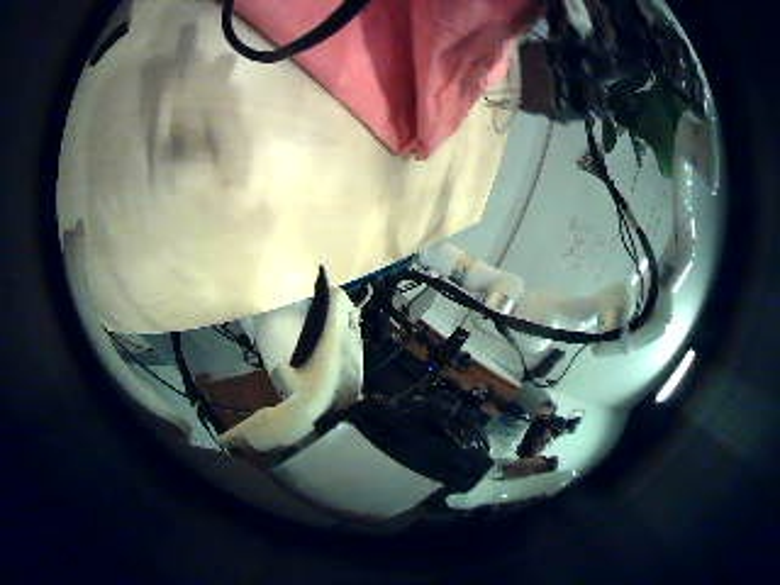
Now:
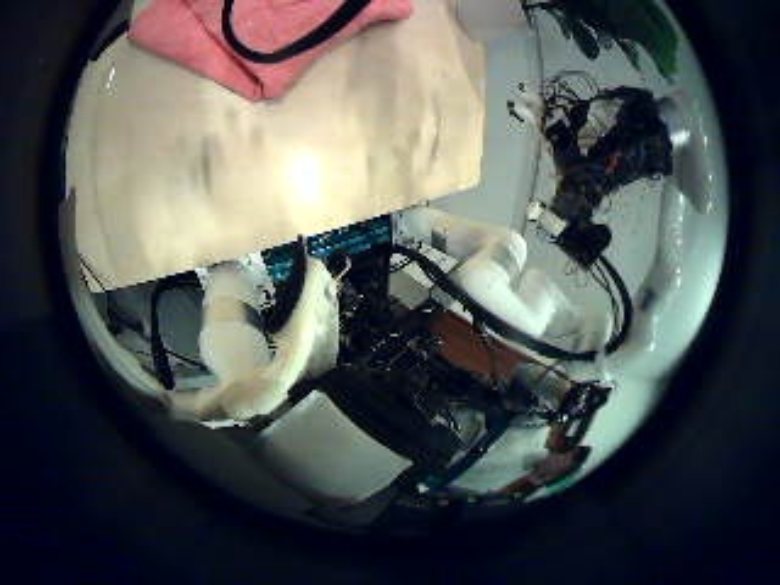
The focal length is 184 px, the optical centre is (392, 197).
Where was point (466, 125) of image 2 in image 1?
[487, 173]
